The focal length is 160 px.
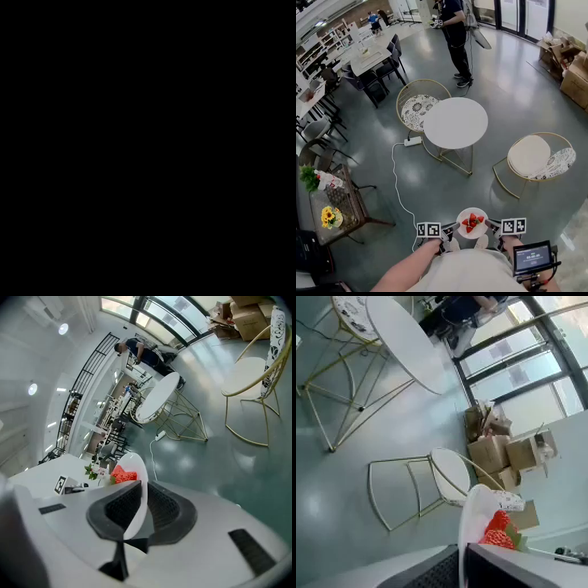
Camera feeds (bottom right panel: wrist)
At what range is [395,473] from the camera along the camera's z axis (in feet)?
3.853

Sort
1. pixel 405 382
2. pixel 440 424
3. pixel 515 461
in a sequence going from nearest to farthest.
1. pixel 405 382
2. pixel 440 424
3. pixel 515 461

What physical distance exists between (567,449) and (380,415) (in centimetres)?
342.6

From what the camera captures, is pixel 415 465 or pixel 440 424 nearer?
pixel 415 465

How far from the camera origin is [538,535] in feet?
9.768

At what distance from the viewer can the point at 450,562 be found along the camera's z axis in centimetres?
8.3

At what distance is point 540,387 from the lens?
336.0 centimetres

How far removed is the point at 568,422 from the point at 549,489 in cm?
148.6

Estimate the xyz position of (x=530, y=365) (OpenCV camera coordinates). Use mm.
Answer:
(2048, -1900, 3473)

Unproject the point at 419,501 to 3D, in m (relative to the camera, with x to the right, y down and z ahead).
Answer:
(-0.188, 0.471, 1.252)

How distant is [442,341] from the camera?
416.1 centimetres

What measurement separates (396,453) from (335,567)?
34.10 inches

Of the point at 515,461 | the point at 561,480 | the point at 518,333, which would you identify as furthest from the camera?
the point at 518,333

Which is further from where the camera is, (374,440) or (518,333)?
(518,333)

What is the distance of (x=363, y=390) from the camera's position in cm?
119.4

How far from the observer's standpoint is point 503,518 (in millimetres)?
133

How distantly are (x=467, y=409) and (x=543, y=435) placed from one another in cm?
161.9

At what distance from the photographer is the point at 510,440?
2.953 meters

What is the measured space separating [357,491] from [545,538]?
4011 millimetres

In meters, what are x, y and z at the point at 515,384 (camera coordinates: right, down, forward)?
(1.713, -1.412, 3.640)

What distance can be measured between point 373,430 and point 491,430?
7.687ft

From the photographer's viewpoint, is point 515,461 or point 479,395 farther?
point 479,395

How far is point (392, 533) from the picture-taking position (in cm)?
91.8
